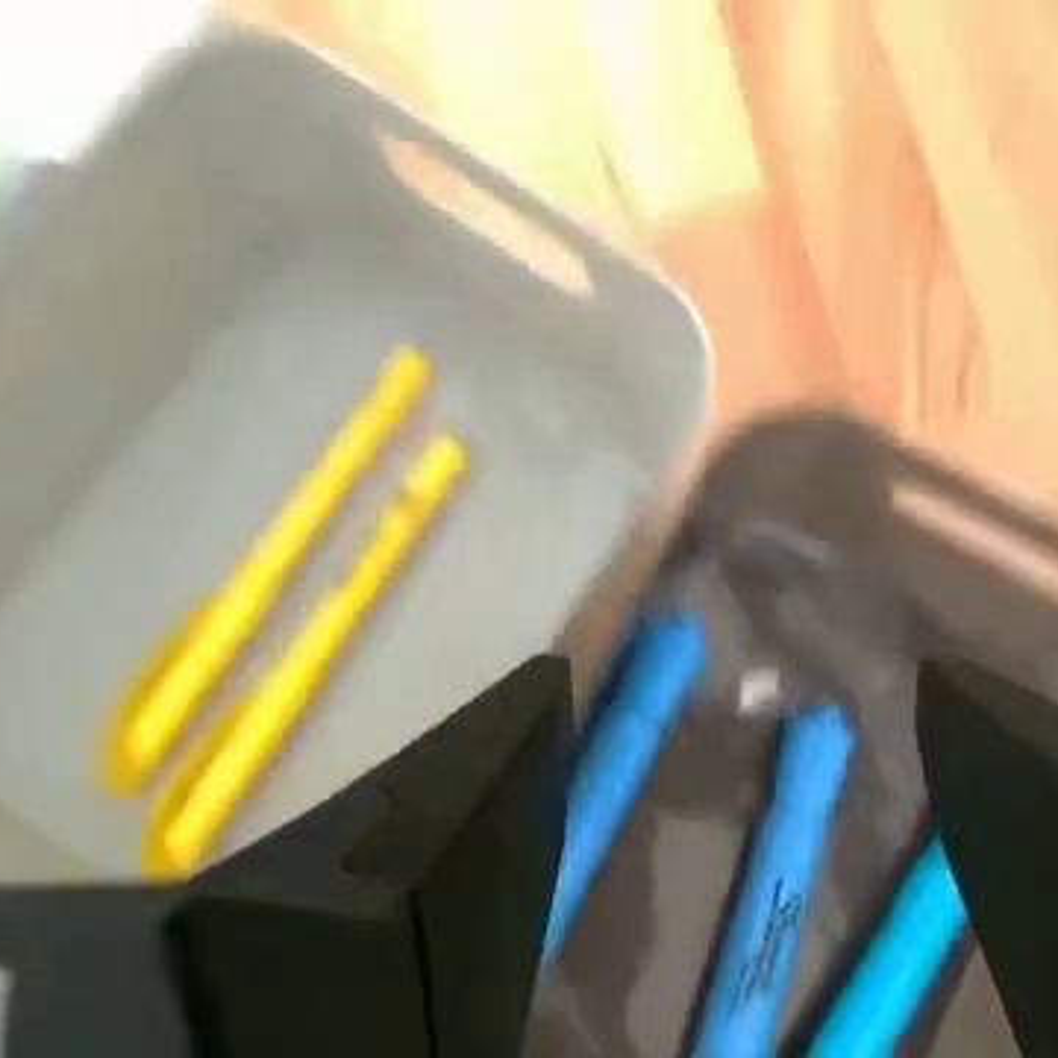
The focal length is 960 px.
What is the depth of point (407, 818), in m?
0.067
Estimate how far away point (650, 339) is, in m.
0.218
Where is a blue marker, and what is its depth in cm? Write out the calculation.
Pixel: (924, 924)
Edges: (870, 945), (934, 981)
Span in pixels = √((934 - 870)² + (981 - 945)²) = 73 px
Physical span ≈ 1.8 cm
Depth = focal length · physical span / span in pixels = 960 · 1.8 / 73 = 23.7 cm
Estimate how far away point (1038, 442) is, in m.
0.288
